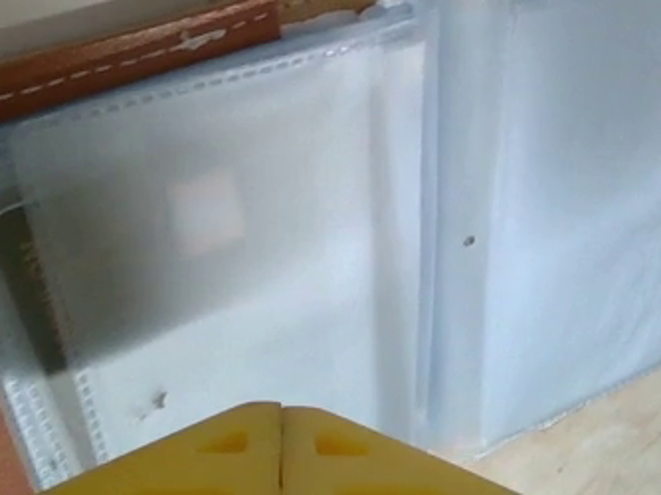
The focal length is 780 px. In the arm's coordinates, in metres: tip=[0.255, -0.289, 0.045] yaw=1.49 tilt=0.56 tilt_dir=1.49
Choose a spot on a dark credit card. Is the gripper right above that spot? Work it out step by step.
Dark credit card: at (24, 274)
Going straight down, the gripper lands at: (204, 350)
Error right in the image ≈ -0.022 m
Error up in the image ≈ 0.019 m
Image right, in the arm's axes = (cos(yaw), sin(yaw)) = (cos(1.49), sin(1.49)) = (0.081, 0.997)
Image up, in the arm's axes = (-sin(yaw), cos(yaw)) = (-0.997, 0.081)
Move = error right × image right + error up × image up = -0.022 × (0.081, 0.997) + 0.019 × (-0.997, 0.081) = (-0.021, -0.020) m
Target = tip + move = (0.255, -0.289) + (-0.021, -0.020) = (0.234, -0.309) m
Distance to move = √((-0.021)² + (-0.020)²) = 0.029 m
Lined up (within 0.02 m)? 0.029 ≥ 0.02, so no
